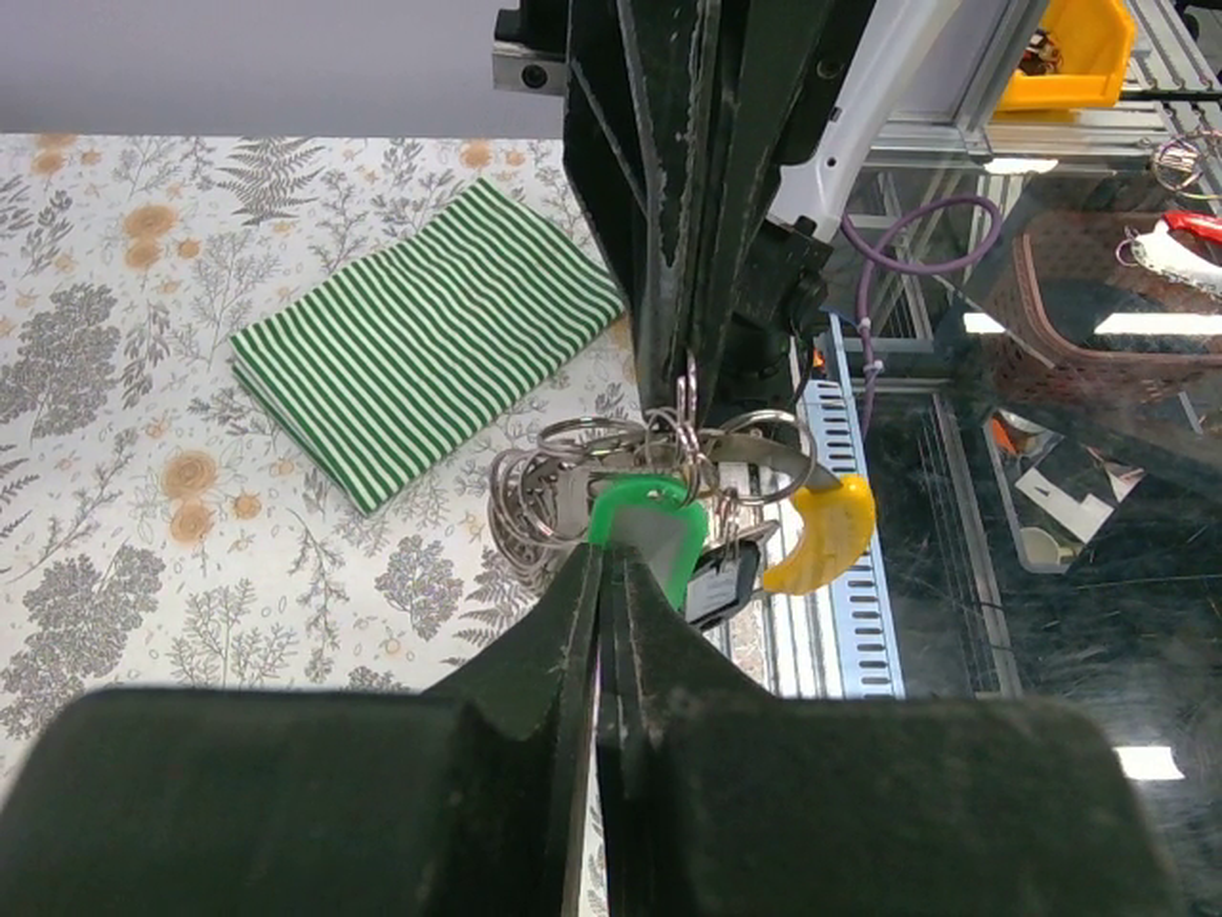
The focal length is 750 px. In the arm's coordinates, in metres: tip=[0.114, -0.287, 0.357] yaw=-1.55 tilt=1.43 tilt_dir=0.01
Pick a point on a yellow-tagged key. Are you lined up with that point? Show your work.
Yellow-tagged key: at (837, 516)
Where the gripper would land if lowered vertically: (596, 561)
Error right in the image ≈ 0.053 m
Error up in the image ≈ 0.015 m
Image right, in the arm's axes = (cos(yaw), sin(yaw)) = (cos(-1.55), sin(-1.55)) = (0.021, -1.000)
Image up, in the arm's axes = (-sin(yaw), cos(yaw)) = (1.000, 0.021)
Move = error right × image right + error up × image up = 0.053 × (0.021, -1.000) + 0.015 × (1.000, 0.021) = (0.016, -0.053) m
Target = tip + move = (0.114, -0.287) + (0.016, -0.053) = (0.130, -0.340) m
Length of the move = √(0.016² + (-0.053)²) = 0.055 m
Lined up (within 0.02 m)? 0.055 ≥ 0.02, so no
